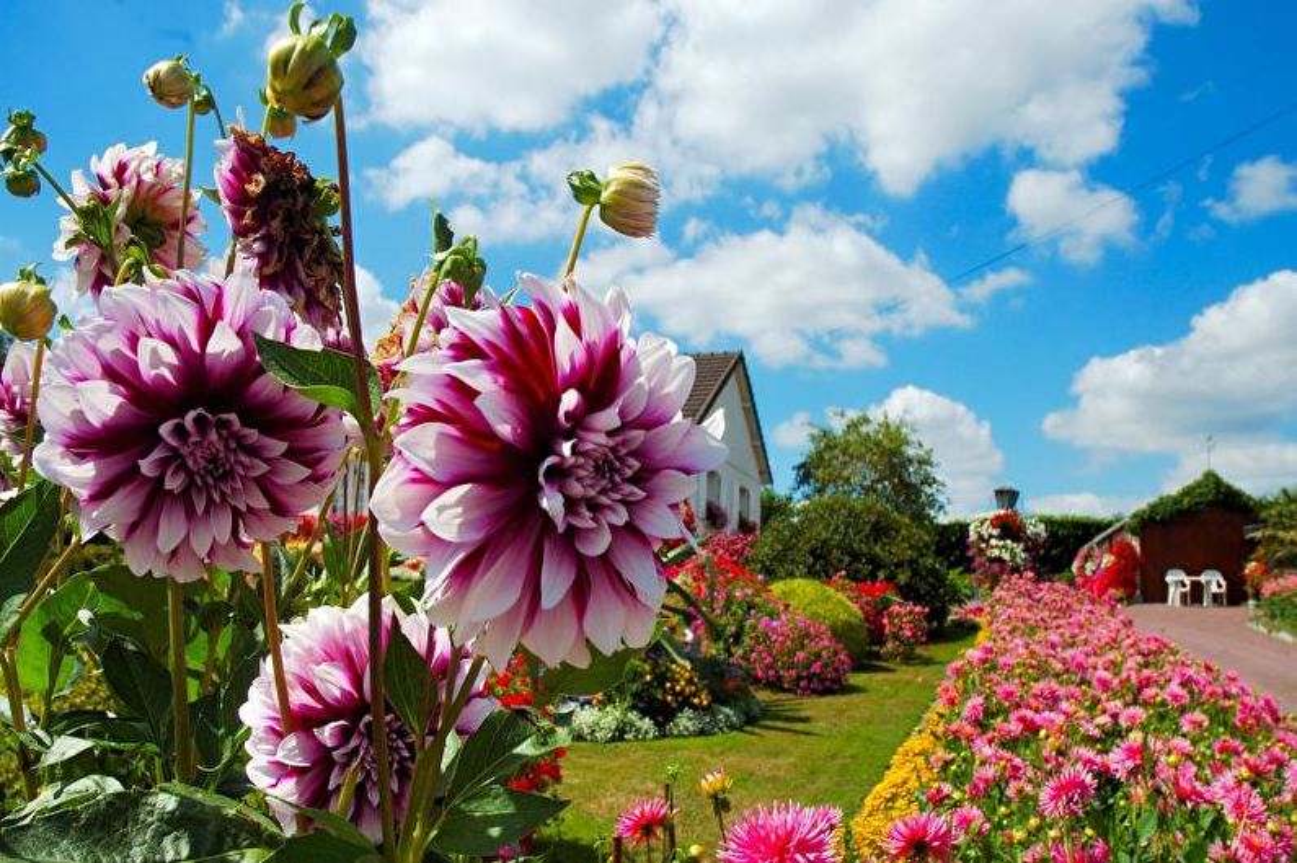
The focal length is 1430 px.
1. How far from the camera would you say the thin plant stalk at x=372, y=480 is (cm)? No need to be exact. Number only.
80
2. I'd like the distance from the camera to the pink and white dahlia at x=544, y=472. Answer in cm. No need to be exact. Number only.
77
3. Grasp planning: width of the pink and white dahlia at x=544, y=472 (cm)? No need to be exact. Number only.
20
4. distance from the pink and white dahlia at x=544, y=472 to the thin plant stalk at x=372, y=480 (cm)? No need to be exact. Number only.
10
